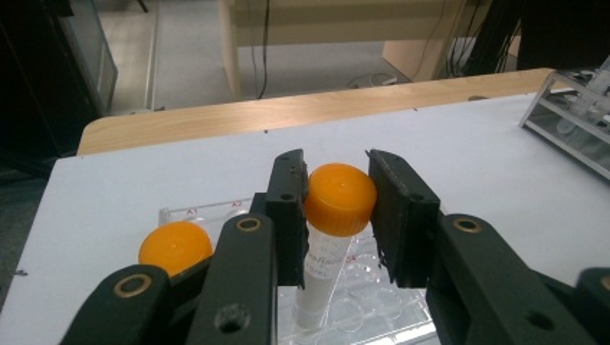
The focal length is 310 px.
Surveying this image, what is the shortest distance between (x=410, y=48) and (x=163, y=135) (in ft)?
6.168

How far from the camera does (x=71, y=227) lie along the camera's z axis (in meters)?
0.237

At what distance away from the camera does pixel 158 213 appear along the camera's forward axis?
0.253 metres

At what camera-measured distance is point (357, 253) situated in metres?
0.230

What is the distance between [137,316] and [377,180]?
0.243 feet

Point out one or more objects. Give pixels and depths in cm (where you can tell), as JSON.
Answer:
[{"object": "orange-capped tube", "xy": [338, 197], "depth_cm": 9.6}, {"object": "clear well rack", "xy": [360, 305]}]

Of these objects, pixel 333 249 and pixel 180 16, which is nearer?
pixel 333 249

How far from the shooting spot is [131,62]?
79.93 inches

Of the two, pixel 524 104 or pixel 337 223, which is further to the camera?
pixel 524 104

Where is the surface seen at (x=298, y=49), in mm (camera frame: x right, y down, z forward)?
(-47, -932, 2366)

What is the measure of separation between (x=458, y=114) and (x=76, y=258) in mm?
429

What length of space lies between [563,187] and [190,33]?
271.2 centimetres

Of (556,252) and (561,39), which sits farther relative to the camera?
(561,39)

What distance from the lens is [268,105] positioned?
429 millimetres

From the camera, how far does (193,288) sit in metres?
0.068

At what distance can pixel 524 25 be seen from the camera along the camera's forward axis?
4.211ft

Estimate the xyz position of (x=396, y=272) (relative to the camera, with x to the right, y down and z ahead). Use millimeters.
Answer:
(25, 27, 84)

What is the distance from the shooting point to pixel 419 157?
33.3 cm
